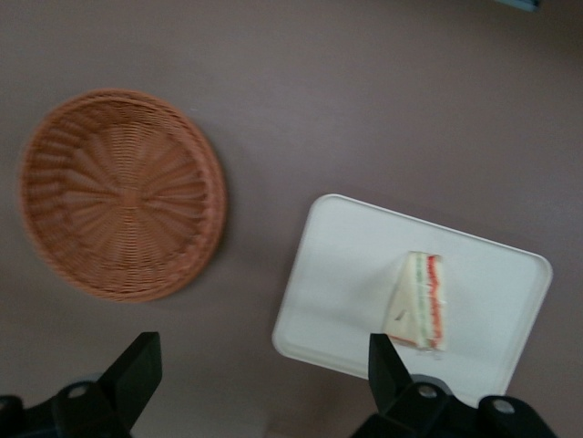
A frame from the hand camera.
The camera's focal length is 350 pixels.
Query: In the actual world, the tray at (346, 274) is how far from the sandwich at (421, 301)? Tell me briefly.
Result: Best guess: 12.2 cm.
Query: How far away does the basket at (123, 192) sit from the point where this was shot? Tell me briefly.
Result: 52.2 cm.
Query: What depth would a depth sensor at the camera report for the sandwich at (421, 301)? Answer in a sentence.
Result: The depth is 54.0 cm.
Query: Distance from point (120, 337) to the basket at (123, 192)? Answer in a sentence.
Result: I'd say 23.5 cm.
Query: Depth reading at the tray at (346, 274)? Answer in a sentence.
Result: I'd estimate 54.1 cm.
Query: What distance separates point (222, 36) from the camera? Tell me briefly.
Result: 50.5 cm or so.
Query: Identify whichever of point (396, 409) and point (120, 337) lies farther from the camera. Answer in a sentence.
Result: That's point (120, 337).
Query: From this vantage point, how far off is point (123, 311)? Answer in a sentence.
Result: I'd say 56.0 cm.
